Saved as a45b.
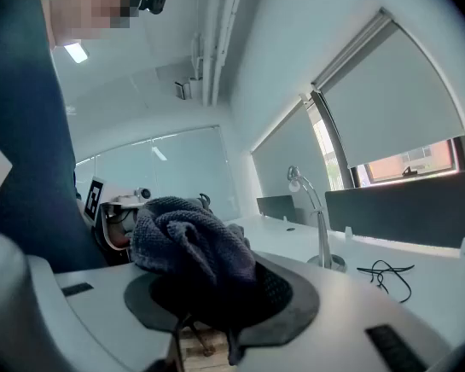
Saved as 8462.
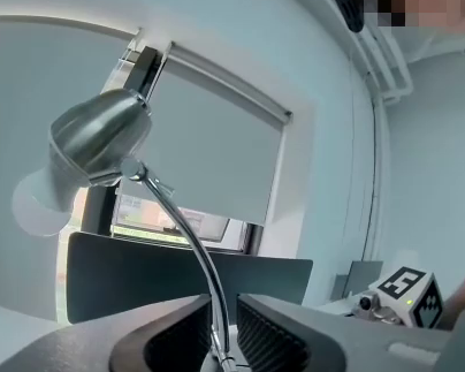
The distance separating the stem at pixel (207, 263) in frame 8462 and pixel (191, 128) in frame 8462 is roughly 0.7 m.
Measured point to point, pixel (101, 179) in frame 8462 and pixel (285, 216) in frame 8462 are 0.8 m apart.
